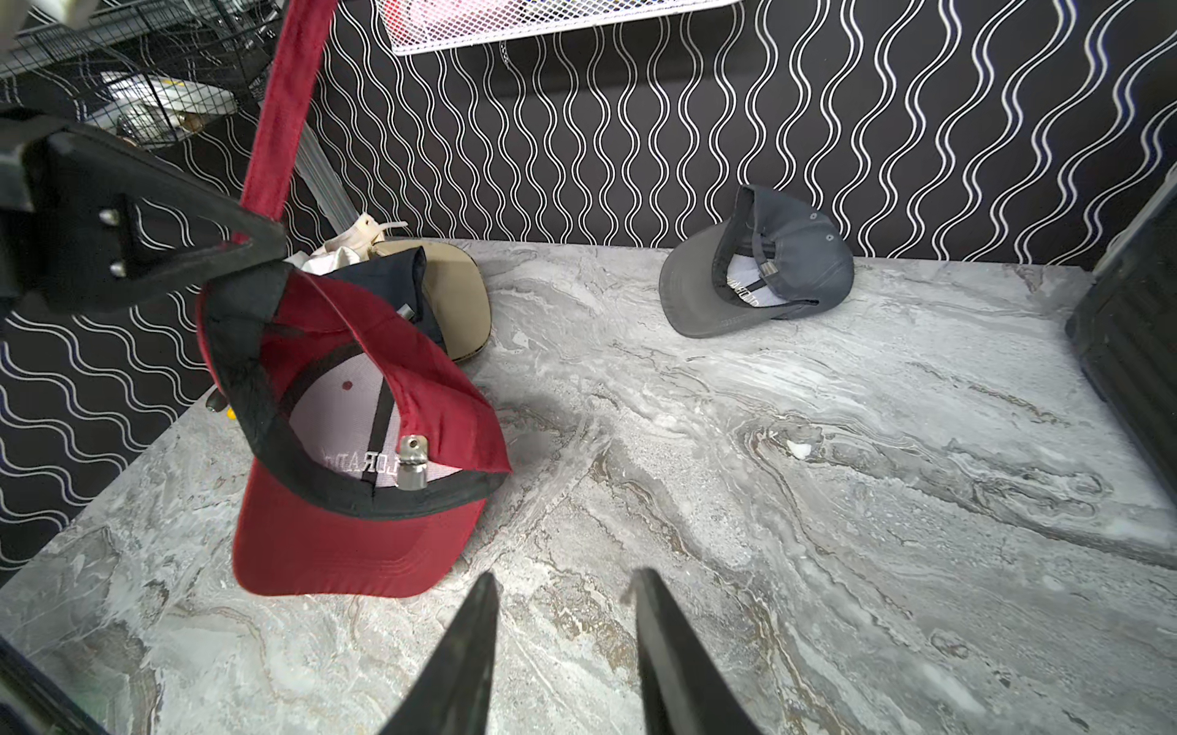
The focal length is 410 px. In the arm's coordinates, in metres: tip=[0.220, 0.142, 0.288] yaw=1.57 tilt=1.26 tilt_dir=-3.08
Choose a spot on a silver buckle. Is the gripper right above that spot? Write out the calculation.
Silver buckle: at (413, 462)
Spot straight below the gripper: below the picture
Offset right in the picture ≈ -0.142 m
Offset up in the picture ≈ 0.130 m
Picture right, in the arm's axes = (cos(yaw), sin(yaw)) = (cos(1.57), sin(1.57)) = (0.001, 1.000)
Picture up, in the arm's axes = (-sin(yaw), cos(yaw)) = (-1.000, 0.001)
Move = offset right × picture right + offset up × picture up = -0.142 × (0.001, 1.000) + 0.130 × (-1.000, 0.001) = (-0.130, -0.142) m
Target = tip + move = (0.220, 0.142) + (-0.130, -0.142) = (0.090, 0.000) m
Distance to move = √((-0.130)² + (-0.142)²) = 0.193 m
Lined up (within 0.02 m)? 0.193 ≥ 0.02, so no
